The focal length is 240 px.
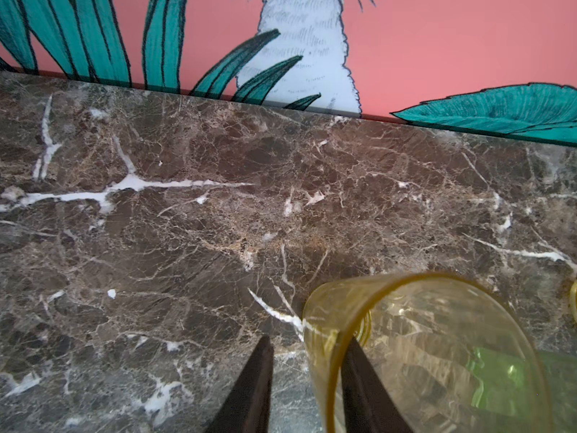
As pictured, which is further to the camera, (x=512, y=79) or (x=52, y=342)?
(x=512, y=79)

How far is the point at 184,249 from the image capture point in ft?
0.701

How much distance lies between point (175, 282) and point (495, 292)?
31.1 centimetres

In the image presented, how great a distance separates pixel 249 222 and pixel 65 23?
0.195 meters

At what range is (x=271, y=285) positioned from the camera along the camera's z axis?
8.54 inches

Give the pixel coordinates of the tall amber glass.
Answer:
(433, 318)

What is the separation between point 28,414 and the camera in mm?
183

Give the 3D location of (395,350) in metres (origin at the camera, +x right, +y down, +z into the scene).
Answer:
(0.098, 0.114, 0.219)

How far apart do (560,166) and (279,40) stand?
0.368 meters

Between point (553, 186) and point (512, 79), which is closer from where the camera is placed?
point (512, 79)

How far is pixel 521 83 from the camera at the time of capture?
0.730ft

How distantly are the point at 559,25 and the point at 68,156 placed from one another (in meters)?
0.406

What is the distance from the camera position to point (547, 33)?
0.577 ft

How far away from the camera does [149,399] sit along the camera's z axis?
19.2 cm

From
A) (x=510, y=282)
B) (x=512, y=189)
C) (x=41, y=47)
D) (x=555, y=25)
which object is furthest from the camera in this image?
(x=512, y=189)

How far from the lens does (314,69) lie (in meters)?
0.219

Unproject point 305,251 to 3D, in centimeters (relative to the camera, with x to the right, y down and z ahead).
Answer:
(1.7, 3.0, 22.6)

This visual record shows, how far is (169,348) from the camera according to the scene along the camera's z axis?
200 millimetres
